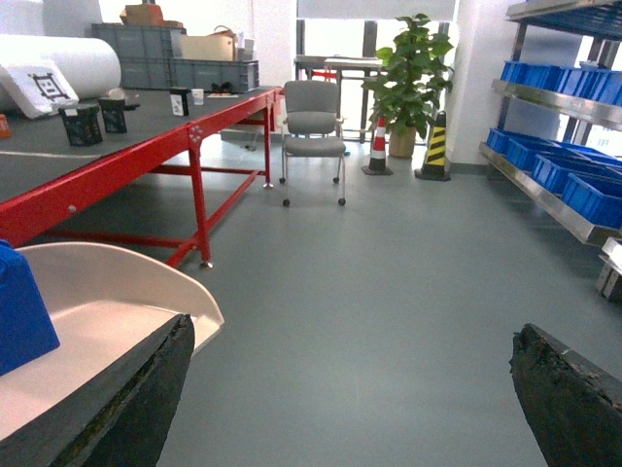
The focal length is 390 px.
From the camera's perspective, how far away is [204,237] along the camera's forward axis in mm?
2158

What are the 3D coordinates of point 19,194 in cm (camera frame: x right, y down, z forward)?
(-78.7, -12.9, 100.6)

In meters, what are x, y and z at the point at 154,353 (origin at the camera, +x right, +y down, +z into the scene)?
(-0.034, 0.023, 0.080)

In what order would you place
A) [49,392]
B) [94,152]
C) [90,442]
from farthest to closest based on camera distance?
[94,152]
[49,392]
[90,442]

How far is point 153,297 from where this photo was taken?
1.079 feet

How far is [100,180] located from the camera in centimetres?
122.2

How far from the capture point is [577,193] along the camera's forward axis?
2.188 meters

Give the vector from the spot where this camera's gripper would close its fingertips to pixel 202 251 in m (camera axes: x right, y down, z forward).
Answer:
(-0.672, 0.026, 2.096)

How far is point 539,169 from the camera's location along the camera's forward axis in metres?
2.644

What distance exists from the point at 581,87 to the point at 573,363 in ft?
9.118

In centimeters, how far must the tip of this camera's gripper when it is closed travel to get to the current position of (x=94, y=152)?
150.1

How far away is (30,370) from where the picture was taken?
274 mm

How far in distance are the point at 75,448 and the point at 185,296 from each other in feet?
0.890

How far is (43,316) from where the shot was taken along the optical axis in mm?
281

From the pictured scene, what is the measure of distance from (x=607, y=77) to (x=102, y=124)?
2.529 metres

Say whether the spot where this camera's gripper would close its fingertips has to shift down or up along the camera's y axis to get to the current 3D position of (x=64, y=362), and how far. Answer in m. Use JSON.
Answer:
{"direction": "down", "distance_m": 0.065}

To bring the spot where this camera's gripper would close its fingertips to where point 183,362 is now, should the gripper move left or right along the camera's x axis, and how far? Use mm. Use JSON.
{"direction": "left", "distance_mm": 42}

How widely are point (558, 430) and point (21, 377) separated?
1.064 ft

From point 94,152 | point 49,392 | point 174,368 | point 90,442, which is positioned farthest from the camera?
point 94,152

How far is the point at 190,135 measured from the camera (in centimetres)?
181.3

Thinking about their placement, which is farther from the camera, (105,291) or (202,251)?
(202,251)

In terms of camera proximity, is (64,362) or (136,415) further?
(64,362)

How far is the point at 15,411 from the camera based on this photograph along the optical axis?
0.805 ft

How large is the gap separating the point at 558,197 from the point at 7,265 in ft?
8.934

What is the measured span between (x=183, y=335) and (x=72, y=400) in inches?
1.04

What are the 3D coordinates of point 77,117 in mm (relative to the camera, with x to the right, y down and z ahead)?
(-854, -445, 1350)

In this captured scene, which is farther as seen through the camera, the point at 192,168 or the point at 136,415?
the point at 192,168
